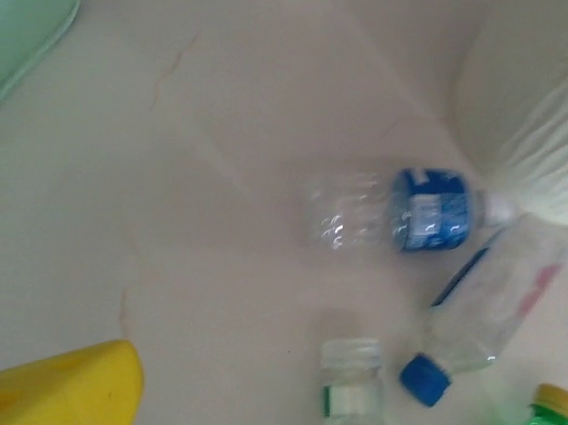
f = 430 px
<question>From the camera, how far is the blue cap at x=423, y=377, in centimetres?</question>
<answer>It's about 28.4 centimetres away.</answer>
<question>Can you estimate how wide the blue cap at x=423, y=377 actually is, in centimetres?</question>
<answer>Around 2.9 centimetres, I'd say.</answer>
